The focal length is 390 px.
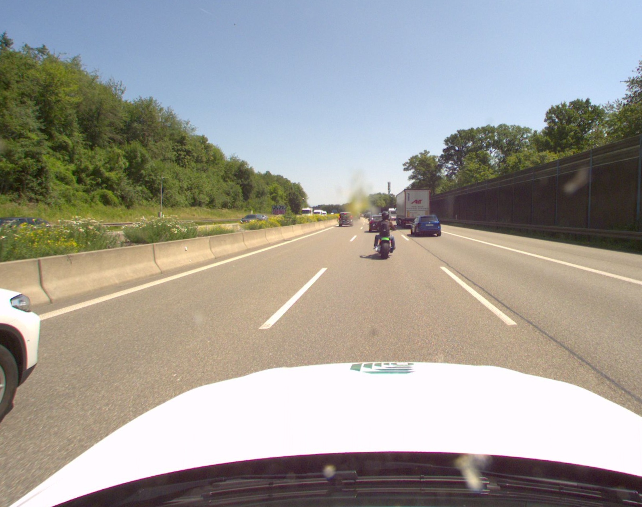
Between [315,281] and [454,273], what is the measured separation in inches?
139

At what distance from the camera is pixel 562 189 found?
22406 millimetres

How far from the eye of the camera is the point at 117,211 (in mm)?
48328

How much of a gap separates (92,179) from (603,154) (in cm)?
5346

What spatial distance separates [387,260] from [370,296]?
5877 millimetres

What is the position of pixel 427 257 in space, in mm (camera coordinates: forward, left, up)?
(13415, -3787, -144)

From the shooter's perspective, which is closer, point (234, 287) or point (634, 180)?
point (234, 287)

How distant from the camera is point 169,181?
63515mm

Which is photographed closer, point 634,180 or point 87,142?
point 634,180

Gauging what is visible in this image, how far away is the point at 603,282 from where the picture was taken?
7.68 meters

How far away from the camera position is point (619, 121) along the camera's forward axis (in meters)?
55.7

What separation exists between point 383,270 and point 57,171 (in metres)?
49.9

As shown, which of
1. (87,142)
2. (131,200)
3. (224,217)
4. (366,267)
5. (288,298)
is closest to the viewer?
(288,298)

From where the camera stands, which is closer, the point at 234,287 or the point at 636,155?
the point at 234,287

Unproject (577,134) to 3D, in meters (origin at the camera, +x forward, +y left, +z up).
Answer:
(65.66, -48.25, 22.02)

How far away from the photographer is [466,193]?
47463mm

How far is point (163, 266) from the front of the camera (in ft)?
37.8

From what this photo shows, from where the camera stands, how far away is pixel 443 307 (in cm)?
630

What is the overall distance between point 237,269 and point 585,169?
1940 centimetres

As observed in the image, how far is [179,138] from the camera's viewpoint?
81.1 metres

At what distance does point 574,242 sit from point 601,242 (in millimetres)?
1347

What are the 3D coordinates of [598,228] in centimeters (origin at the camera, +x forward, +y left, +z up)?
(1860, -1453, 125)

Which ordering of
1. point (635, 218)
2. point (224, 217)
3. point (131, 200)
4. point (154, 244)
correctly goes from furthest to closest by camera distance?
point (224, 217) → point (131, 200) → point (635, 218) → point (154, 244)
